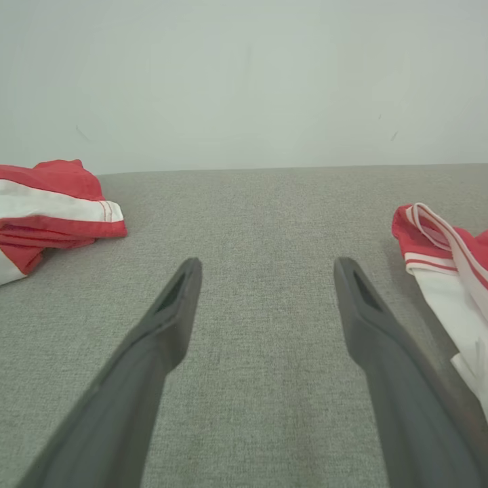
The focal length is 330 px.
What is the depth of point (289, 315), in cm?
22.7
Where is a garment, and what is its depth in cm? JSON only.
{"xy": [6, 211], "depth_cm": 24.5}
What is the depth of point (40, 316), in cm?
23.7
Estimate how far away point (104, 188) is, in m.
0.431
